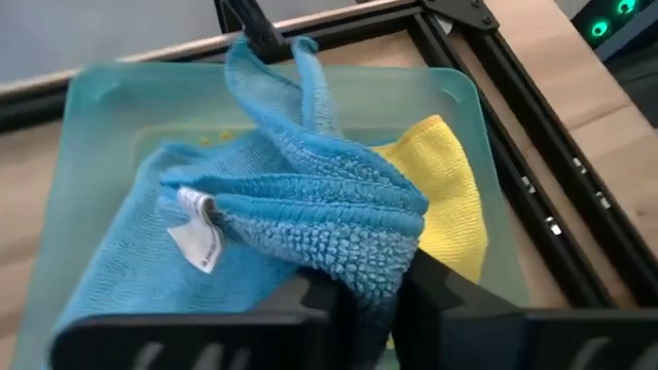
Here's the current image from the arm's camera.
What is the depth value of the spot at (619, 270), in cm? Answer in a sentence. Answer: In camera coordinates, the spot at (619, 270) has a depth of 25.9cm.
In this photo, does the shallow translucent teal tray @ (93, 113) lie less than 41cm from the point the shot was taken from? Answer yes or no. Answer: yes
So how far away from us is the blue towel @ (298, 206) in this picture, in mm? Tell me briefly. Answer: From the lens, the blue towel @ (298, 206) is about 85mm away.
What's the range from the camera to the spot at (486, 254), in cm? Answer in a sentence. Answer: The range from the camera to the spot at (486, 254) is 25.6cm.
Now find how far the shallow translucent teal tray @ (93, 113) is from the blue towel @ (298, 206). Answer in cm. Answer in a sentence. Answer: Measured point to point, the blue towel @ (298, 206) and the shallow translucent teal tray @ (93, 113) are 24.2cm apart.
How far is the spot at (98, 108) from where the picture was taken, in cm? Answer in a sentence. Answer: The camera sees the spot at (98, 108) at a depth of 24.7cm.
